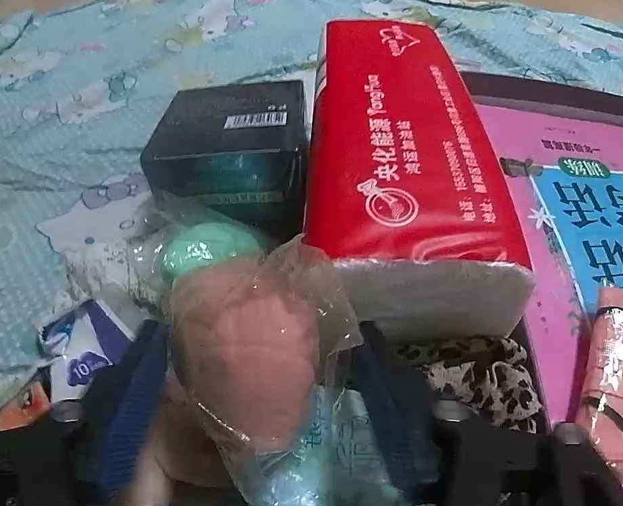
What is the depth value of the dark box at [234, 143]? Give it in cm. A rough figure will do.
18 centimeters from the camera.
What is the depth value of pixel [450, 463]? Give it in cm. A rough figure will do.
7 centimeters from the camera.
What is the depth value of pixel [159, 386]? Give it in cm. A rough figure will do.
10 centimeters from the camera.
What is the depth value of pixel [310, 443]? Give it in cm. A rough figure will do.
12 centimeters from the camera.
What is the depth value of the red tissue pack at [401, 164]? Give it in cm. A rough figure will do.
14 centimeters from the camera.
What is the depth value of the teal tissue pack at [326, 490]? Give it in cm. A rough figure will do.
11 centimeters from the camera.
